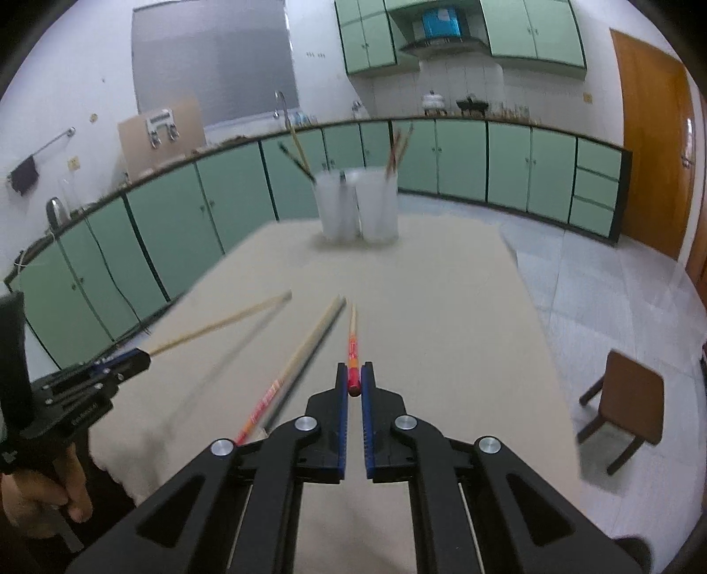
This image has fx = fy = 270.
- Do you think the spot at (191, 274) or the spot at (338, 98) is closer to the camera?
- the spot at (191, 274)
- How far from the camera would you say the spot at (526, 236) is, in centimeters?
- approx. 156.4 centimeters
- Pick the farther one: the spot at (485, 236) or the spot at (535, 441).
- the spot at (485, 236)
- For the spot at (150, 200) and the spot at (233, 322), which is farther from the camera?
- the spot at (150, 200)
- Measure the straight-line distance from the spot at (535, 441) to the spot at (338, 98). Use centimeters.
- approx. 304.8 centimeters
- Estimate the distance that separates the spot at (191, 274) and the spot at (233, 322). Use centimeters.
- approx. 133.1 centimeters
